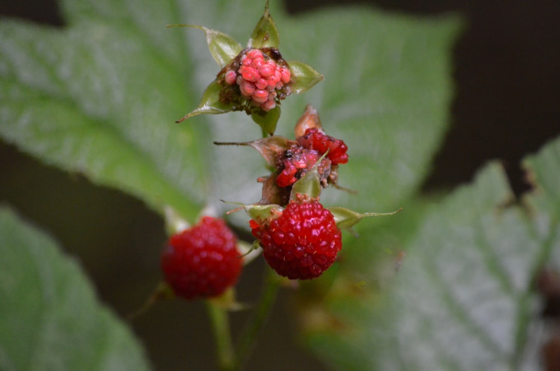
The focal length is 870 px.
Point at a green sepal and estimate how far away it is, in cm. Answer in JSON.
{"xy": [265, 147], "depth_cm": 15.5}
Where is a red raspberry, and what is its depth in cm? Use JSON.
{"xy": [300, 240], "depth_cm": 14.5}
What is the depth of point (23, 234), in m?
0.208
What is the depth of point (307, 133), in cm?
15.7
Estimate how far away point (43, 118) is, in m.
0.207
